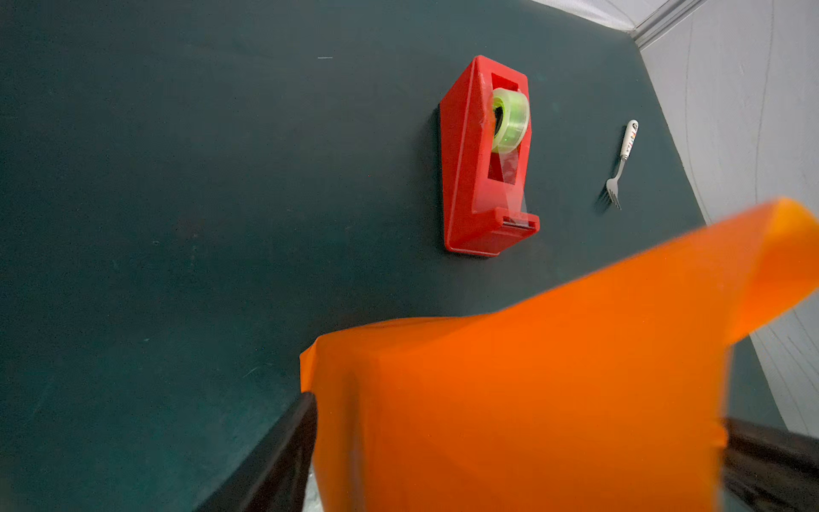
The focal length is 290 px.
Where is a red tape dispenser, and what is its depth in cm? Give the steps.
Location: (484, 105)
Edges: (441, 157), (528, 154)
Apparent span = √((528 - 441)² + (157 - 154)²) = 87 px
Actual span ≈ 7.6 cm
Depth = focal length · actual span / apparent span = 290 · 7.6 / 87 = 25.3 cm
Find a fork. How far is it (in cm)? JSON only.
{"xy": [632, 125], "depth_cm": 44.8}
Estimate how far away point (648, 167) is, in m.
0.45
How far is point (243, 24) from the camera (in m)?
0.24
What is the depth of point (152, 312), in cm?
17.2
